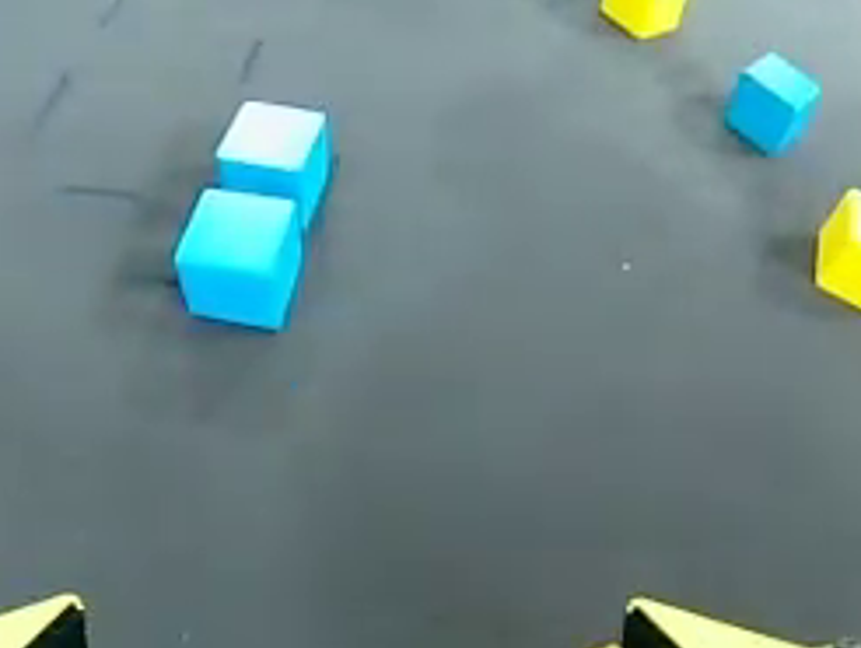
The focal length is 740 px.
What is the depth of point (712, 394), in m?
0.22
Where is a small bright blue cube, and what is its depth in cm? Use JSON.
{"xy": [236, 257], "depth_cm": 21.3}
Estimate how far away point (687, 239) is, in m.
0.26
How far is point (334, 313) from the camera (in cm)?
23.8
